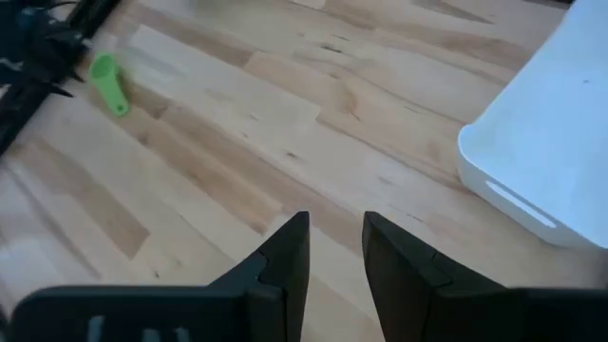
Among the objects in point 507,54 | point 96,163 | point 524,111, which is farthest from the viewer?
point 96,163

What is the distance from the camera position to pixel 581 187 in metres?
0.28

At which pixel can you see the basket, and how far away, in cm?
(550, 142), 30.0 cm

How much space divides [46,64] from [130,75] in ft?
0.62

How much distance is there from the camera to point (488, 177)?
0.24 m

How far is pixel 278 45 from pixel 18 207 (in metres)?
0.52

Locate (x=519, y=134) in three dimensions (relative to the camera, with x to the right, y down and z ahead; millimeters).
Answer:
(215, -39, 311)

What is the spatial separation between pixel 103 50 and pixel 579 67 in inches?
29.14

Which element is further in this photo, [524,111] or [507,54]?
[507,54]

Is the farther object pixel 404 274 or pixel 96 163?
pixel 96 163

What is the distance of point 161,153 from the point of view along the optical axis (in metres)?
0.46

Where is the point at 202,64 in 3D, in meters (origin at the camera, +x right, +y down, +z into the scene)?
(-0.169, -0.175, 0.496)

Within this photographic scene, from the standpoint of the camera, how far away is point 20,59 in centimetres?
56.2

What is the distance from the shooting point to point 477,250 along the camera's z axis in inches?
11.65

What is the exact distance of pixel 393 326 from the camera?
8.0cm

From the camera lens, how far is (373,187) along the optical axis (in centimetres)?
34.8

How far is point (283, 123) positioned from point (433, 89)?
19.0 cm

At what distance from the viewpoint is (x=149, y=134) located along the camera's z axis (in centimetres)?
48.4
